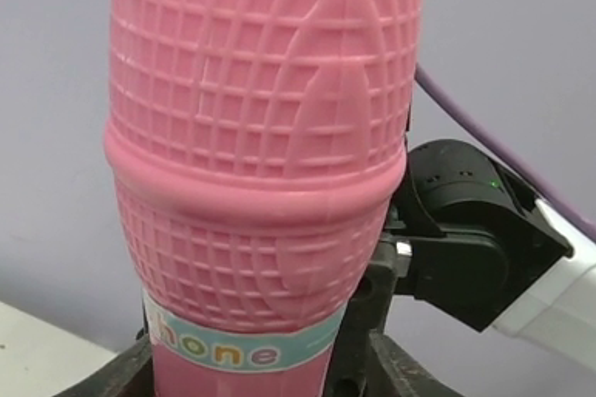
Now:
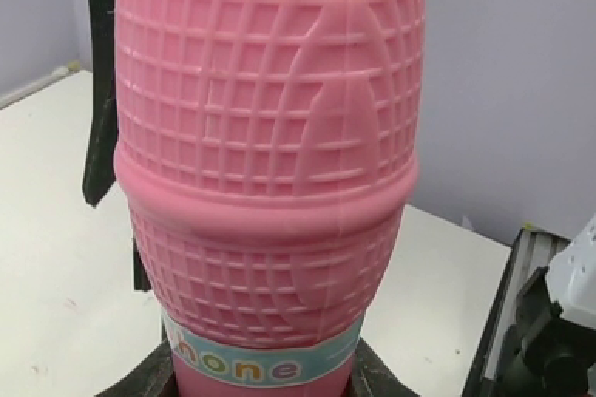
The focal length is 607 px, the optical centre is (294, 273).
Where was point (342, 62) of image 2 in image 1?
moved
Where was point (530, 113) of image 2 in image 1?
hidden
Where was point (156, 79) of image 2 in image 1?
moved
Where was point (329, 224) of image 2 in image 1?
moved
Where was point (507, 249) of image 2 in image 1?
out of view
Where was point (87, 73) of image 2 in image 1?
out of view
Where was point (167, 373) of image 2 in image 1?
on the gripper
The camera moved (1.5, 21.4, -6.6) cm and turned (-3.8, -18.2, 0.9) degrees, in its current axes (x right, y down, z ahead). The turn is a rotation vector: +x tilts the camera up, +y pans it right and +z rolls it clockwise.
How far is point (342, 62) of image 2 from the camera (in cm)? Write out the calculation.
In image 1: it moved, so can't triangulate
Estimated depth ≈ 7.3 cm
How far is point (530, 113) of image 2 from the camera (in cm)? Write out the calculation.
In image 1: hidden, so can't triangulate
Estimated depth ≈ 74.6 cm
